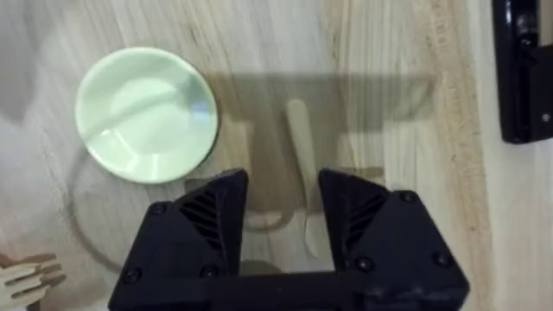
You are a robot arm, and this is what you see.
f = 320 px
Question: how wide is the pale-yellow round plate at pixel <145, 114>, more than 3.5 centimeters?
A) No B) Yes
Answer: B)

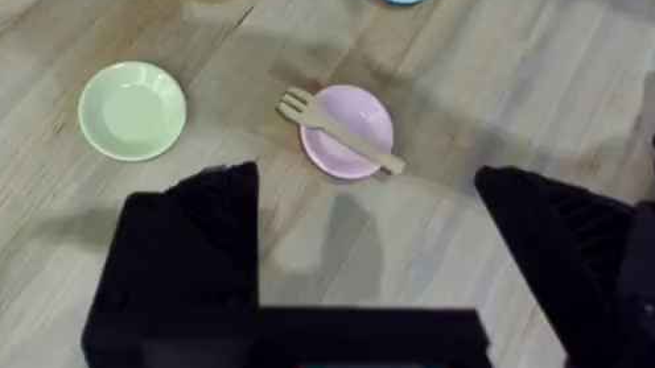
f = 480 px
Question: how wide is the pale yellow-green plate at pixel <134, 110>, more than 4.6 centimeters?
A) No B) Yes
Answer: B)

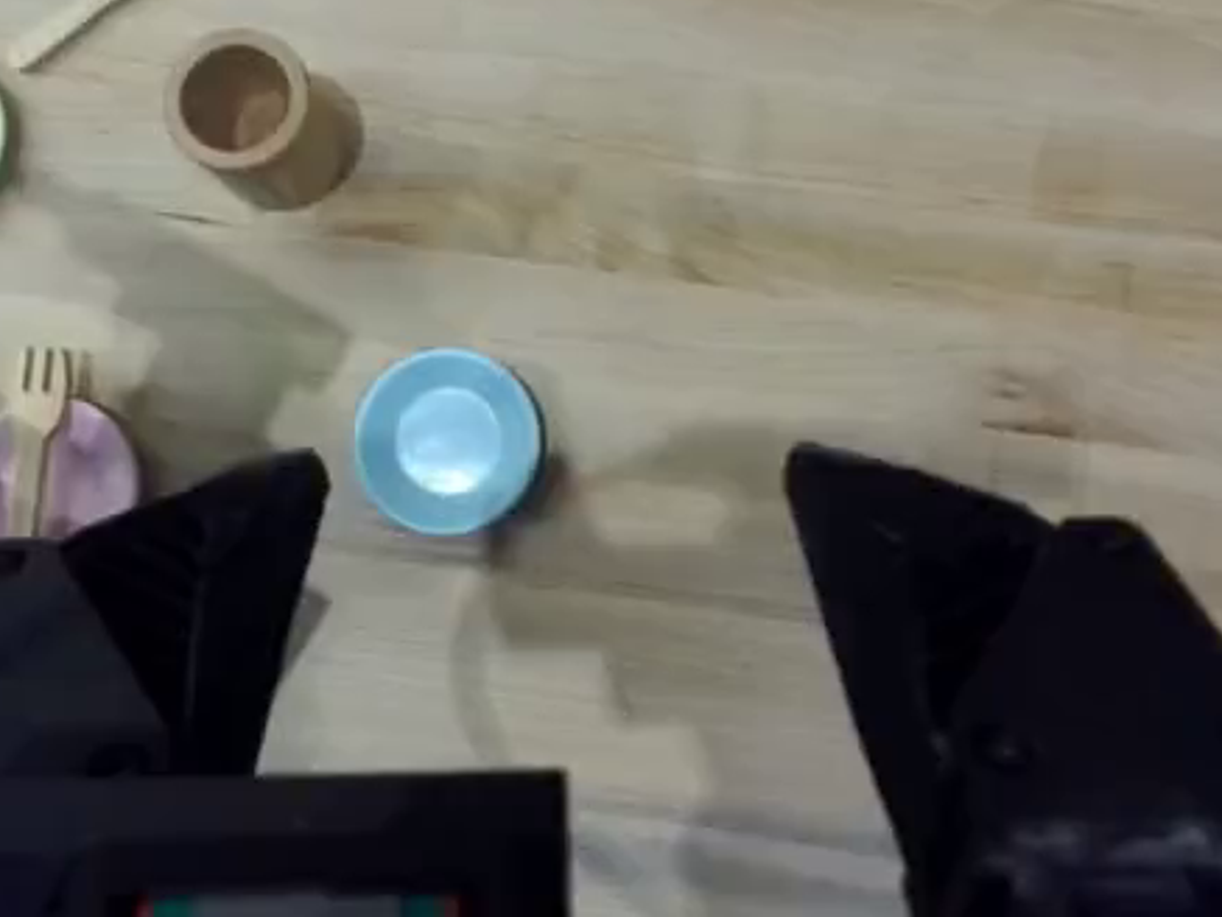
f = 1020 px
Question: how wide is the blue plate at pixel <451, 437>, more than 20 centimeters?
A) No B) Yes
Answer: A)

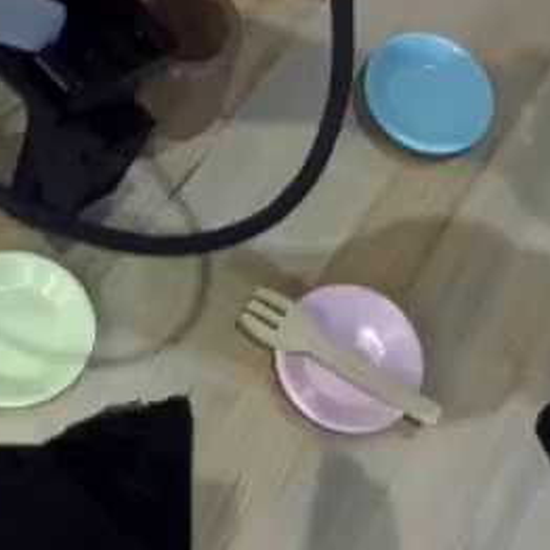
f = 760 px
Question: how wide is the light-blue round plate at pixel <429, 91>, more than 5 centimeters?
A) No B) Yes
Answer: B)

